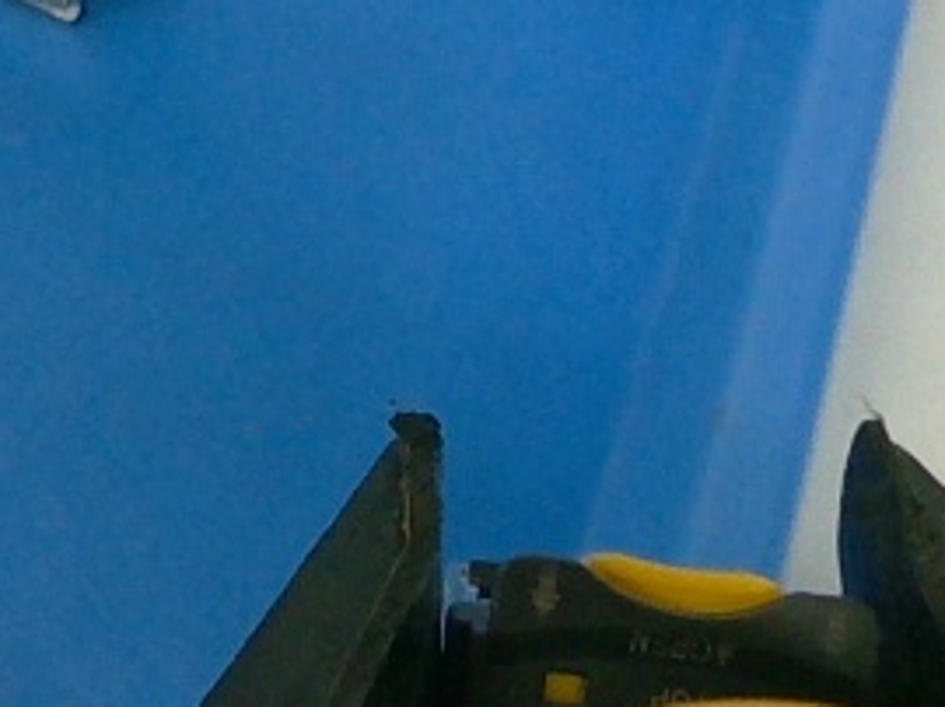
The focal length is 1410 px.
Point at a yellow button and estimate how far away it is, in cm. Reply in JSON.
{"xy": [684, 589], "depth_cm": 9.0}
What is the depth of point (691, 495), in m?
0.187
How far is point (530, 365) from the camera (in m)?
0.223
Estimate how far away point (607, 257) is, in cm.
23.3
